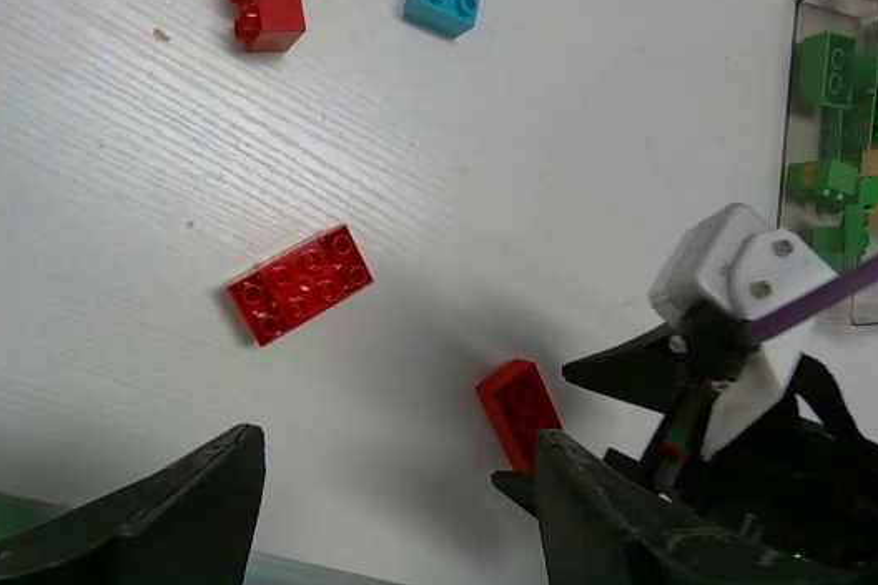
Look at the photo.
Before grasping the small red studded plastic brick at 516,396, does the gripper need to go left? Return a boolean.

False

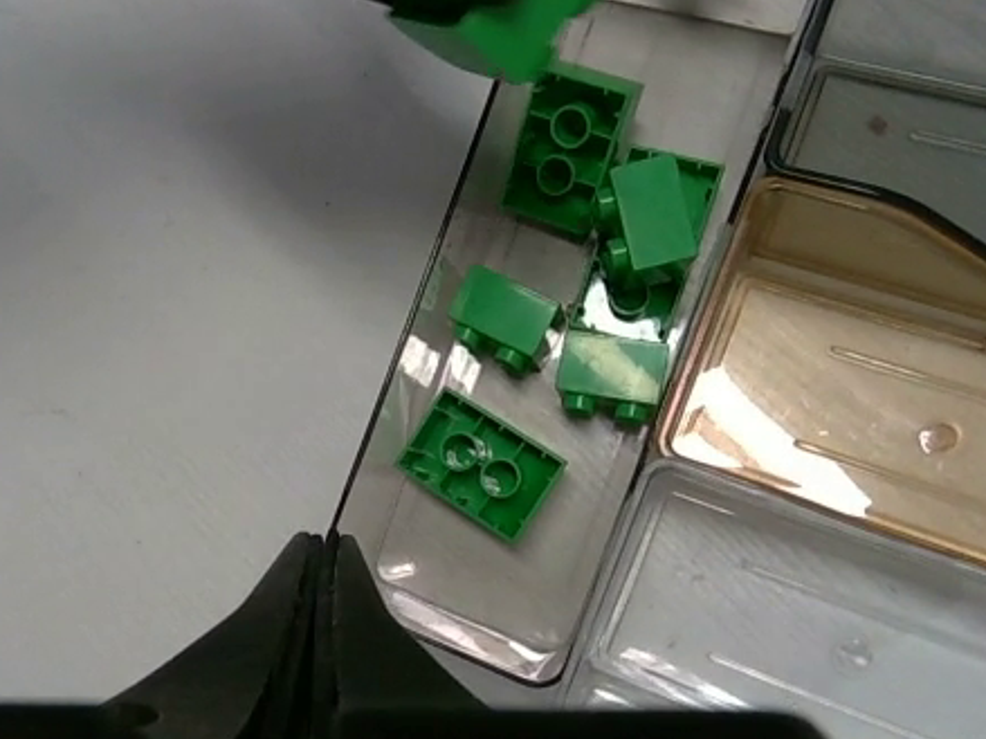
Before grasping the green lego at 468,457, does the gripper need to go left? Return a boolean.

False

